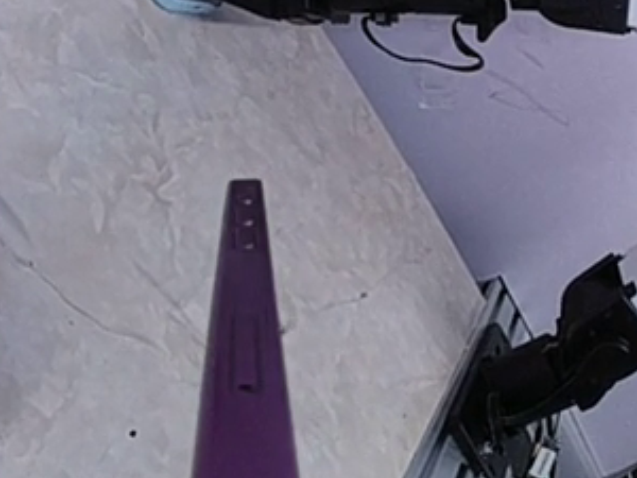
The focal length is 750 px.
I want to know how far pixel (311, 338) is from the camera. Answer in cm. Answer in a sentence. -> The range from the camera to pixel (311, 338) is 41.3 cm.
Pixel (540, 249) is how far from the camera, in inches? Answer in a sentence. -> In this image, the depth of pixel (540, 249) is roughly 30.4 in.
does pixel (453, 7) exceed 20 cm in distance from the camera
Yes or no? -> yes
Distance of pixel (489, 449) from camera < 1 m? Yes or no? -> yes
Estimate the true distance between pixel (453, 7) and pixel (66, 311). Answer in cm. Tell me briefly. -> Straight-line distance, pixel (453, 7) to pixel (66, 311): 29.3 cm.
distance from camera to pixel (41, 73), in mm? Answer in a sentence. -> The range from the camera to pixel (41, 73) is 326 mm.
